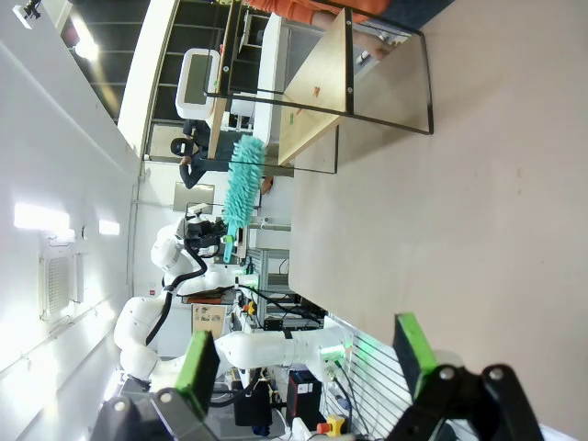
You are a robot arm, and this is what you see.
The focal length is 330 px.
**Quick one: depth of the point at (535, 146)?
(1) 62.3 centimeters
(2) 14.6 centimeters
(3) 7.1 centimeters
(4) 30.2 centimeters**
(4) 30.2 centimeters

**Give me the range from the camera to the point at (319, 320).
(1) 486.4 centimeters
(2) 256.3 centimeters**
(2) 256.3 centimeters

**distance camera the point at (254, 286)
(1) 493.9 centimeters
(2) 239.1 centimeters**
(2) 239.1 centimeters

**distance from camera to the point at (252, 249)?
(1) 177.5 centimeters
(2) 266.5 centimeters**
(2) 266.5 centimeters

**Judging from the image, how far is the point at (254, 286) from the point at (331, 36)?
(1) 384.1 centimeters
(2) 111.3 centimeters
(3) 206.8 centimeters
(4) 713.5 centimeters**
(3) 206.8 centimeters

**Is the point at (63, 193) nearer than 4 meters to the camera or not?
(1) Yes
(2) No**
(1) Yes

